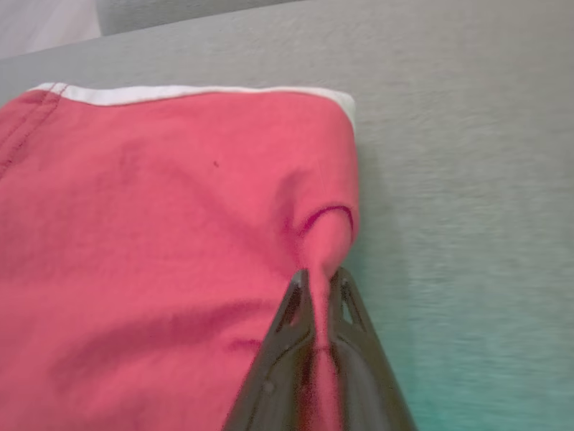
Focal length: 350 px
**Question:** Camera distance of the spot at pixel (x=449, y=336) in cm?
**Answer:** ~10.0 cm

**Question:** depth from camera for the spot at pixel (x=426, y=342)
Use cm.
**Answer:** ~10.1 cm

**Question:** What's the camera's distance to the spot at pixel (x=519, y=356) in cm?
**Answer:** ~9.4 cm

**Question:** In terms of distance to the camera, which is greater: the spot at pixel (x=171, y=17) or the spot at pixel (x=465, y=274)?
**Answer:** the spot at pixel (x=171, y=17)

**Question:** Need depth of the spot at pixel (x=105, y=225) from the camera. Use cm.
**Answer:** ~18.0 cm

